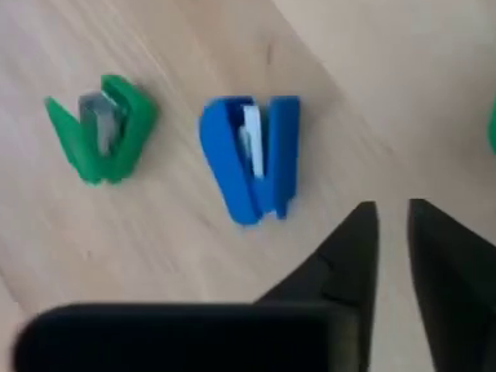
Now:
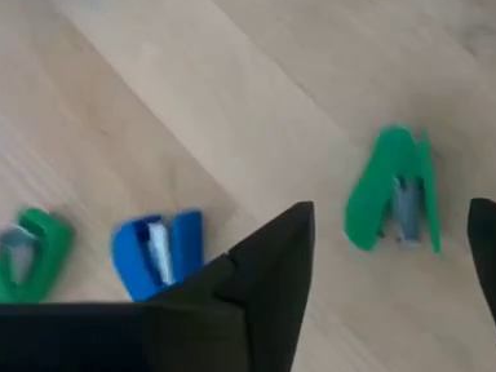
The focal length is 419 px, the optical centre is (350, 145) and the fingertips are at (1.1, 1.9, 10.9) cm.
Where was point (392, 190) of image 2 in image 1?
out of view
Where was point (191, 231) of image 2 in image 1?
[288, 121]
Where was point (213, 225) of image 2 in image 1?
[312, 117]
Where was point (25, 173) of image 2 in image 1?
[112, 41]
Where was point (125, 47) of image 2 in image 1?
out of view
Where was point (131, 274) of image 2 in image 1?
[219, 160]
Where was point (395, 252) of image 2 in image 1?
out of view
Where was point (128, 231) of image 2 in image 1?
[219, 111]
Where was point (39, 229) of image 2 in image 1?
[124, 100]
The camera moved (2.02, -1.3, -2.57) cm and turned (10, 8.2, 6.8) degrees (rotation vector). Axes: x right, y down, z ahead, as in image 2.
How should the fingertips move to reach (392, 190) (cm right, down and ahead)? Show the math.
Same point in image 1: out of view, so can't triangulate
Estimated depth ≈ 13.5 cm
Right of the camera = (x - centre x) * depth / focal length = (392 - 350) * 13.5 / 419 = 1.4 cm
Down from the camera = (y - centre y) * depth / focal length = (190 - 145) * 13.5 / 419 = 1.4 cm
Offset = (right, down, depth) - fingertips = (1.4, 1.4, 13.5) - (1.1, 1.9, 10.9) = (0.3, -0.5, 2.6) cm
Is that point where the fingertips would close? no
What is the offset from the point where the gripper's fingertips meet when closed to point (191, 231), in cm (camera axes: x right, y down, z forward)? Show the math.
Same point in image 1: (288, 121)
Lens distortion: small
Without the rotation = (288, 121) rotated by (-10, -8.2, -6.8) degrees = (226, 206)
Disparity in x = 226 - 191 = 35 px
Pixels from centre = 226 - 350 = -124 px
Depth = (focal length * move right - pixels from centre * move ahead) / disparity = (419 * 2.02 - (-124) * (-2.57)) / 35 = (846.38 - 318.68) / 35 = 527.7 / 35 = 15.1 cm
Right of the camera = (x - centre x) * depth / focal length = (191 - 350) * 15.1 / 419 = -5.7 cm
Down from the camera = (y - centre y) * depth / focal length = (231 - 145) * 15.1 / 419 = 3.1 cm
Offset = (right, down, depth) - fingertips = (-5.7, 3.1, 15.1) - (1.1, 1.9, 10.9) = (-6.8, 1.2, 4.2) cm
Is that point where the fingertips would close? no
